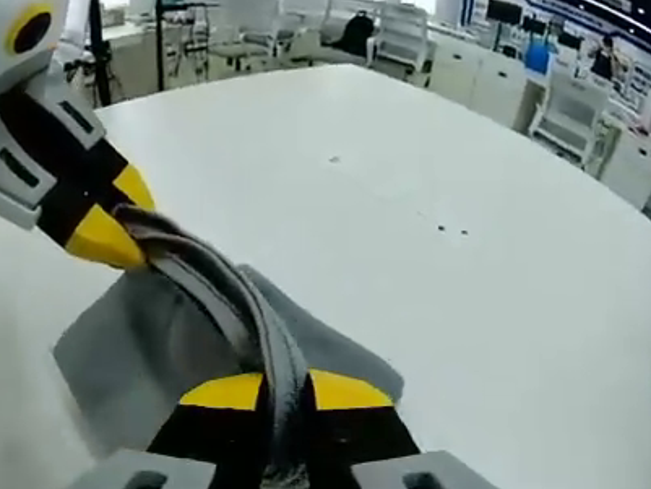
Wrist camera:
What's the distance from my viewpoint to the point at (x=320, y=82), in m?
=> 0.885
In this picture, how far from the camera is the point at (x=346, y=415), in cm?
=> 8.7
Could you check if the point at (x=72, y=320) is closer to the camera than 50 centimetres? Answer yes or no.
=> Yes
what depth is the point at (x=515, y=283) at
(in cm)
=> 37.2
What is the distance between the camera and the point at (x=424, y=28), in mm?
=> 2423
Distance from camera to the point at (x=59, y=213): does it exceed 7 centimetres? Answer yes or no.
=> Yes
